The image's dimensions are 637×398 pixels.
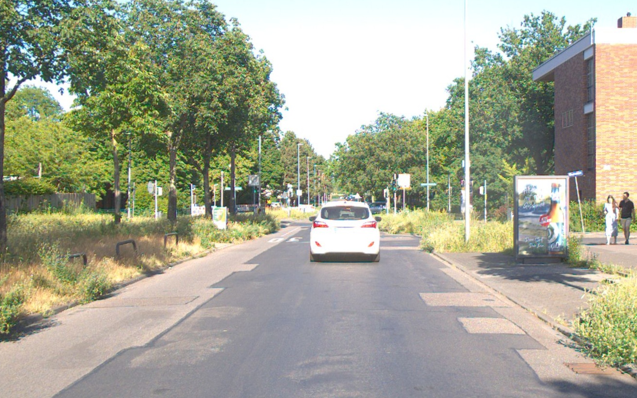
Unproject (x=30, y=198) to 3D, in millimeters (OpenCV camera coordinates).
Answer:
(-14890, -30, 41892)

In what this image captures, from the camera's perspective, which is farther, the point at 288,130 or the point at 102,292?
the point at 288,130

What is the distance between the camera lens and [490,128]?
5947 centimetres

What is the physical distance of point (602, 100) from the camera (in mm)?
40942

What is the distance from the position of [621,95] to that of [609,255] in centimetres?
2512

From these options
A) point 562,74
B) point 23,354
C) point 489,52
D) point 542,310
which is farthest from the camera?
point 489,52

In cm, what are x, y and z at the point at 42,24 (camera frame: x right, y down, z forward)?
(-560, -338, 1643)

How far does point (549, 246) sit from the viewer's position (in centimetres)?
1827

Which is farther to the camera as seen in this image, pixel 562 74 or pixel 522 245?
pixel 562 74

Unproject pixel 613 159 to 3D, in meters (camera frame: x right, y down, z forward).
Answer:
(15.84, -2.02, 41.01)

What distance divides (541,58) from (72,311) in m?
51.8

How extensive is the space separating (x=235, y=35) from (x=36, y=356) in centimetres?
2625

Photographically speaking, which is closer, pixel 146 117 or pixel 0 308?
pixel 0 308

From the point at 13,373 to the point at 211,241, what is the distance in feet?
59.9

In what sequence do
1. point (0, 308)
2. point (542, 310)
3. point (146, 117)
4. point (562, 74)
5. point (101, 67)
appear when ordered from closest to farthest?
point (0, 308)
point (542, 310)
point (101, 67)
point (146, 117)
point (562, 74)

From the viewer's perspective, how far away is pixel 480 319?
10226mm

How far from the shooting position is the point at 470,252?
22796 mm

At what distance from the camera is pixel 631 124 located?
4092 centimetres

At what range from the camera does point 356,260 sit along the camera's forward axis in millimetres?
19747

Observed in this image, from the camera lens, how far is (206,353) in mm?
8209

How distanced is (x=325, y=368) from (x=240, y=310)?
3.87 meters

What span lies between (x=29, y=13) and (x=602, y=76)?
31.6 meters

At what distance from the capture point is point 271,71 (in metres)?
42.5
